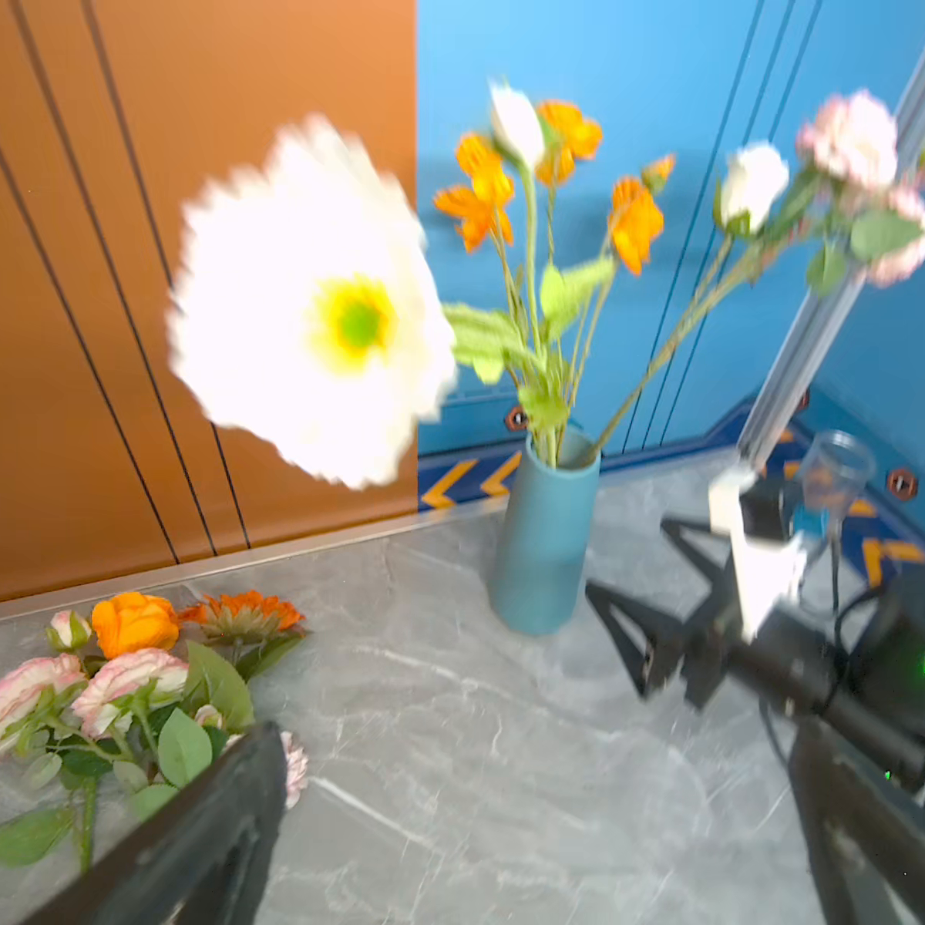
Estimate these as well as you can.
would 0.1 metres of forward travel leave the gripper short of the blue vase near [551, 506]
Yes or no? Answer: yes
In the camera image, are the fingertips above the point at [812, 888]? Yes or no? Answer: yes
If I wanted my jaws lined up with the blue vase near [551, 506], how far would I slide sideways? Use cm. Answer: 1.5 right
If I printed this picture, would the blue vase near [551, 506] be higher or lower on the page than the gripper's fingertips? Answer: higher
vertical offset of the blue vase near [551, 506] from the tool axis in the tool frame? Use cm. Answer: 16.1 down
